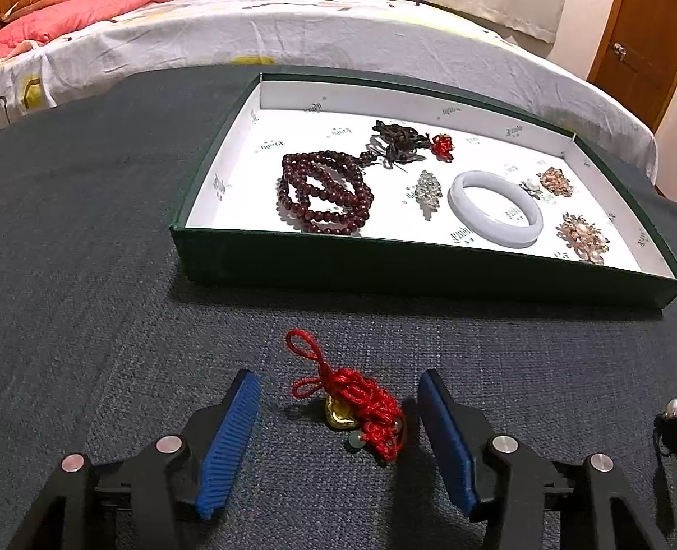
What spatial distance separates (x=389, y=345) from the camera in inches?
5.56

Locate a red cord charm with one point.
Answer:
(359, 406)

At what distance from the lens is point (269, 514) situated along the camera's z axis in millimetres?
92

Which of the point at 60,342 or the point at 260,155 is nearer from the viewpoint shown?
the point at 60,342

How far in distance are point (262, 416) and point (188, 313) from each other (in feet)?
0.186

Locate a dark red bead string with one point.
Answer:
(325, 193)

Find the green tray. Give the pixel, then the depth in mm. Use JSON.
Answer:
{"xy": [249, 260], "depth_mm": 137}

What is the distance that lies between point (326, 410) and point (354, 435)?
1.4 cm

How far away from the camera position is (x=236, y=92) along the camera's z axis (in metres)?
0.311

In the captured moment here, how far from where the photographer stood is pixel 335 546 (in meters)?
0.087

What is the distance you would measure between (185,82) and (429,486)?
19.45 inches

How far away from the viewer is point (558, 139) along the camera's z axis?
0.293 metres

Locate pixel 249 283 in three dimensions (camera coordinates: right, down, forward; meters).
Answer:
(-0.039, 0.003, 0.148)

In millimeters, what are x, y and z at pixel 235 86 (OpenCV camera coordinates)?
(-112, -207, 326)

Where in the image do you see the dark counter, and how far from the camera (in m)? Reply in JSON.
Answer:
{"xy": [59, 266], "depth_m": 0.146}

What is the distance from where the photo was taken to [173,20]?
0.438m

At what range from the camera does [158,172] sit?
0.205 metres

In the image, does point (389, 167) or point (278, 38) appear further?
point (278, 38)

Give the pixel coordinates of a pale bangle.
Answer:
(496, 207)

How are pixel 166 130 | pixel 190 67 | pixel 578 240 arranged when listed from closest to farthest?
pixel 578 240 → pixel 166 130 → pixel 190 67

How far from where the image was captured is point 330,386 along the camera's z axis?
0.364 ft

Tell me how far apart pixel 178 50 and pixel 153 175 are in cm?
44.0
